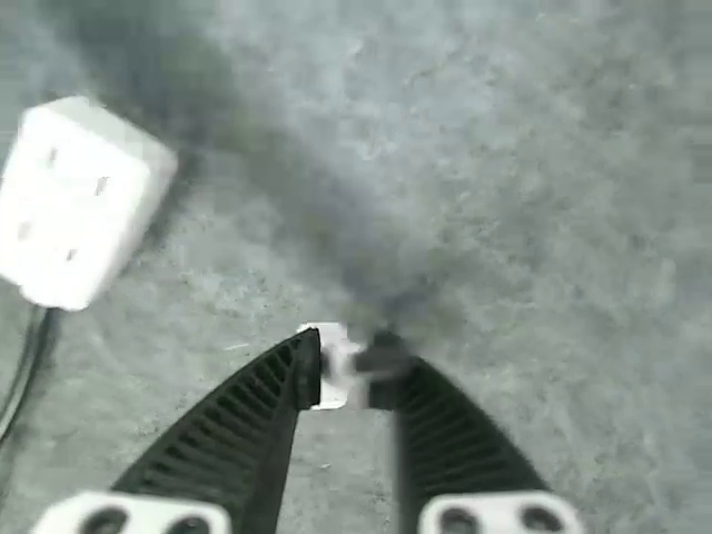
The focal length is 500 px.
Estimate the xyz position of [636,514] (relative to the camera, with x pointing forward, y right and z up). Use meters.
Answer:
(0.186, 0.099, -0.091)

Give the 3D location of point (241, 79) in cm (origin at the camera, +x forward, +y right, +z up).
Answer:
(12.9, -3.2, 4.8)

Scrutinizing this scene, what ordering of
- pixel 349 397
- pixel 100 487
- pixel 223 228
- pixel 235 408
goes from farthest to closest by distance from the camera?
pixel 100 487
pixel 223 228
pixel 349 397
pixel 235 408

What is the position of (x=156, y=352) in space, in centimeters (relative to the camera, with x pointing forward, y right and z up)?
(15.7, -6.6, -2.7)

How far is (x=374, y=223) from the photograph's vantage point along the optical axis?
14.3 centimetres

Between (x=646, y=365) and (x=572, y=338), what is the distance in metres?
0.027

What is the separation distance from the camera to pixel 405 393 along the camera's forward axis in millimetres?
107

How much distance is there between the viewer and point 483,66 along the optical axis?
13.0cm

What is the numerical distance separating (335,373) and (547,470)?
10.2 cm

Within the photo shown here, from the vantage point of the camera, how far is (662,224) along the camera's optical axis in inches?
5.73

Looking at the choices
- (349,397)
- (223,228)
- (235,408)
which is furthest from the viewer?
(223,228)

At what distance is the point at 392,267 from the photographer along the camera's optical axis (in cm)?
14.8

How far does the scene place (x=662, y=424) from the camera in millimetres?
171

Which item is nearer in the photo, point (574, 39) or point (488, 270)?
point (574, 39)

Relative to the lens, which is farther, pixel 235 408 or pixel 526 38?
pixel 526 38

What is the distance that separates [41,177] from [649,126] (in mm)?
154

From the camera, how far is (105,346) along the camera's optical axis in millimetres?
156

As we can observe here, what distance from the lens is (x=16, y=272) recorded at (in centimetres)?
12.9

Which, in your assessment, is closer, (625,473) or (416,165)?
(416,165)

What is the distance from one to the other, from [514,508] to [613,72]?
0.365ft

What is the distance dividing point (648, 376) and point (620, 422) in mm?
19

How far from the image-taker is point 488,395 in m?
0.166

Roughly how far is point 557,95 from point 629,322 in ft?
0.241
